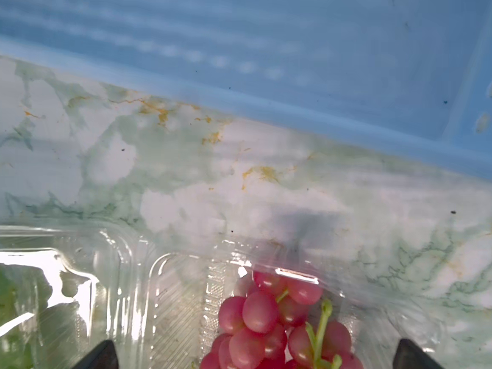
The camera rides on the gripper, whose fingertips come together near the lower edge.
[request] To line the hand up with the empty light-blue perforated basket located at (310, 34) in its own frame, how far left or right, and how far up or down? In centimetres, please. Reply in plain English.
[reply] It's 3.3 cm to the right and 9.2 cm up.
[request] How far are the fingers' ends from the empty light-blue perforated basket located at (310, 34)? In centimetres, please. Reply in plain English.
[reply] 14.9 cm.
